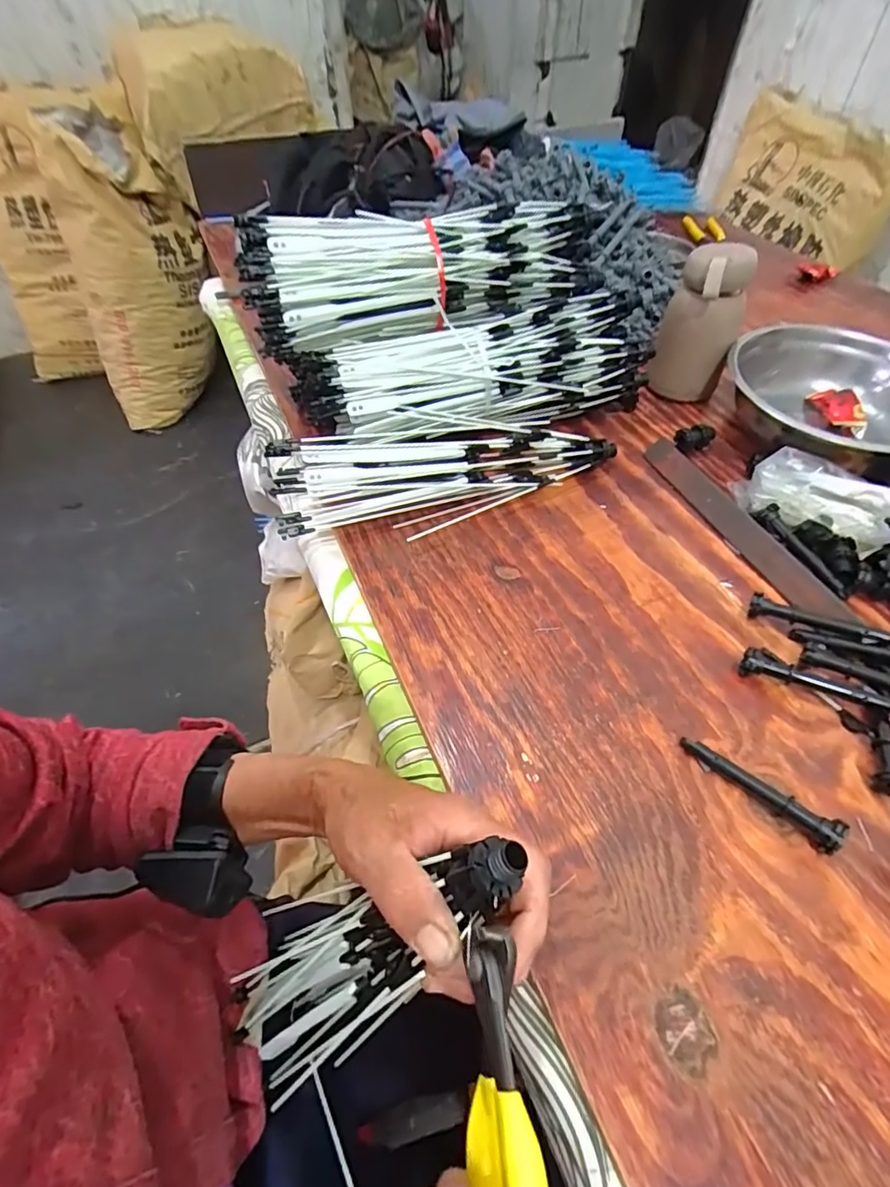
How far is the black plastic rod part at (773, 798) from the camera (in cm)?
32.8
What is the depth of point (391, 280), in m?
0.45
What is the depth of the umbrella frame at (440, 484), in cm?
48.2
